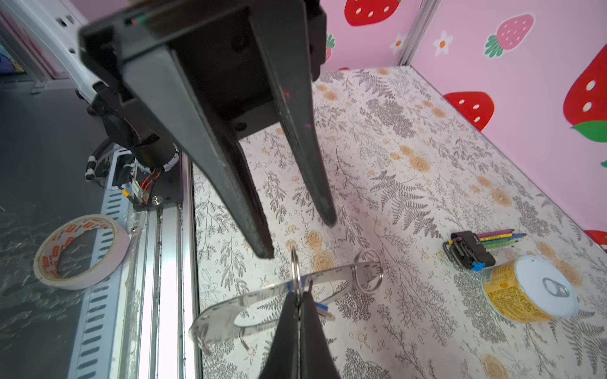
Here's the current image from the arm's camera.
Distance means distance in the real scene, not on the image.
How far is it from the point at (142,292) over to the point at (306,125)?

33.5 cm.

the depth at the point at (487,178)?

47.2 cm.

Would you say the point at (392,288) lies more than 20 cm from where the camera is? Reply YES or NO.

YES.

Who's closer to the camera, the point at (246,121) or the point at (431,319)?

The point at (246,121).

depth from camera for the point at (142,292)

28.3 cm.

